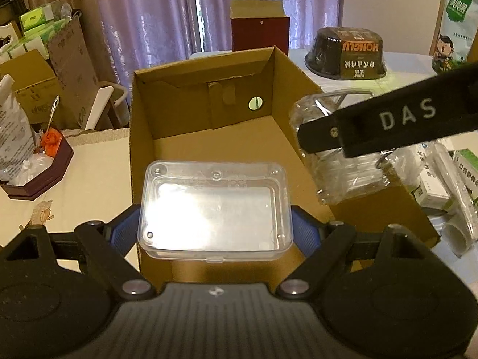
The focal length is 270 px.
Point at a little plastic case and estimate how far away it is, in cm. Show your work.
Location: (213, 212)
Edge pixels: (141, 210), (290, 213)
Span in the image = sqrt((290 - 141)^2 + (213 - 210)^2) = 149 px
True span ≈ 7.6 cm
Distance = focal length * true span / span in the image = 270 * 7.6 / 149 = 13.8 cm
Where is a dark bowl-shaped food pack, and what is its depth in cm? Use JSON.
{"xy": [342, 53], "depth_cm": 50.9}
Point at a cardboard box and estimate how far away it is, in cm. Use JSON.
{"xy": [259, 23], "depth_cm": 44.3}
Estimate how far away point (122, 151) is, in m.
0.827
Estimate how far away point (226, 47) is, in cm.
154.5
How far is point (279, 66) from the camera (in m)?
0.377
